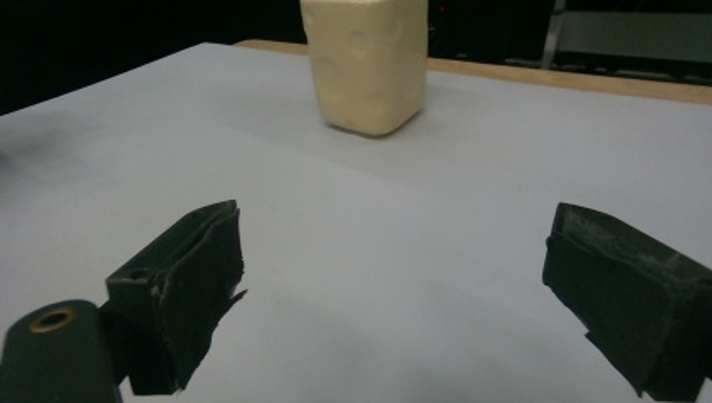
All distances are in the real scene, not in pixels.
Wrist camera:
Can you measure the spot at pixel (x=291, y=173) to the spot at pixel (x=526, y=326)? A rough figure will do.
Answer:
20 centimetres or so.
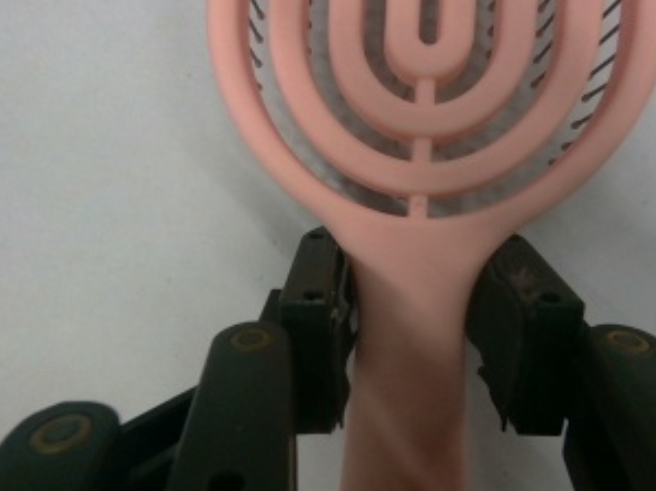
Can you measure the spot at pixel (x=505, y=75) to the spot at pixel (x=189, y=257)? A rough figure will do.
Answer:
8 centimetres or so.
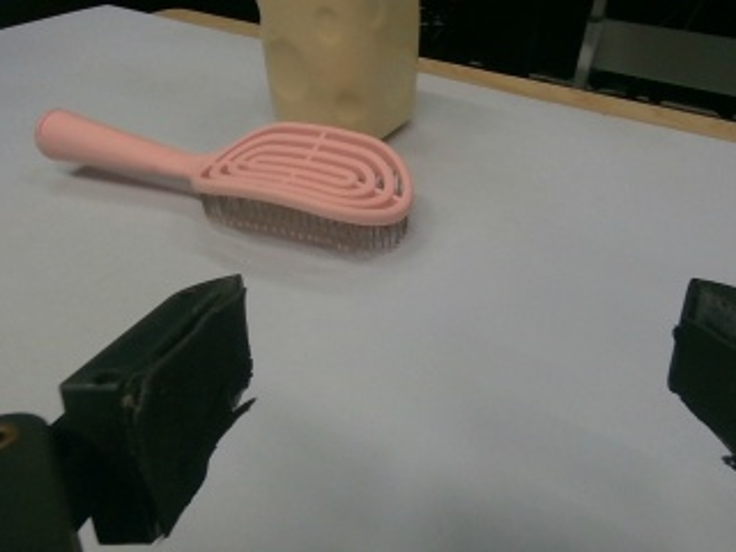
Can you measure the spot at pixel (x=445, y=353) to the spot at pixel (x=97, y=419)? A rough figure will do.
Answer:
16 centimetres or so.
